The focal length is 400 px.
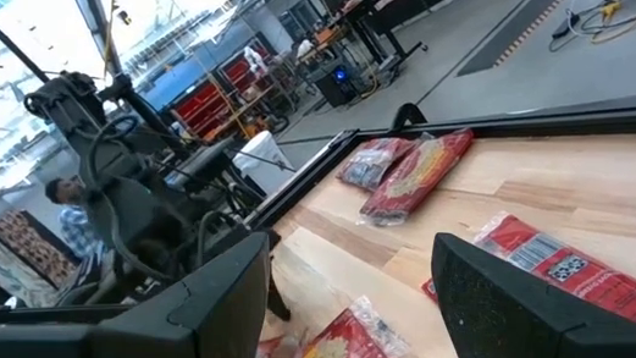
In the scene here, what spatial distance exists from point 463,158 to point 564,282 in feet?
0.92

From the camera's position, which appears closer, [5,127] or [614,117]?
[614,117]

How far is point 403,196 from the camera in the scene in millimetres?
512

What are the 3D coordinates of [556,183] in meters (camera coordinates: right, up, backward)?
(0.231, -0.005, -0.377)

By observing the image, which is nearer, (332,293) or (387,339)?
(387,339)

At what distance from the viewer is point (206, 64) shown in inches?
200.02

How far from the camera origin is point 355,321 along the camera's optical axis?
1.147 ft

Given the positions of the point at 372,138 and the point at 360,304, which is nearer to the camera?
the point at 360,304

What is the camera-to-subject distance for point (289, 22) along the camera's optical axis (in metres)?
5.29

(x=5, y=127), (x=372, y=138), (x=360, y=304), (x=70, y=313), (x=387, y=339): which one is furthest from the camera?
(x=5, y=127)

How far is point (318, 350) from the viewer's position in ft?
1.13

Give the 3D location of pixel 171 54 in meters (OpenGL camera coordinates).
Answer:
(-1.847, 1.570, -4.928)

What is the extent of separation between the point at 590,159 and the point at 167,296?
1.380 feet

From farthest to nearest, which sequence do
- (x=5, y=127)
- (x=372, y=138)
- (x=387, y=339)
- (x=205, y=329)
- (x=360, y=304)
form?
(x=5, y=127) → (x=372, y=138) → (x=360, y=304) → (x=387, y=339) → (x=205, y=329)

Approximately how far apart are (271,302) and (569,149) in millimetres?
366

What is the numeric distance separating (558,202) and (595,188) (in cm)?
3.0

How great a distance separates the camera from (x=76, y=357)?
34mm

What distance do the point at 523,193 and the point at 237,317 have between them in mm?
390

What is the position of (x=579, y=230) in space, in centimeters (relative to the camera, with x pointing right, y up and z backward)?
(21.3, -4.2, -31.6)

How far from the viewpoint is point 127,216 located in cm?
36.4

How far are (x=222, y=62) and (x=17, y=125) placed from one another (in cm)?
247.5

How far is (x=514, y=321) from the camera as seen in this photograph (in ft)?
0.22

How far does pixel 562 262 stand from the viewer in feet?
0.94
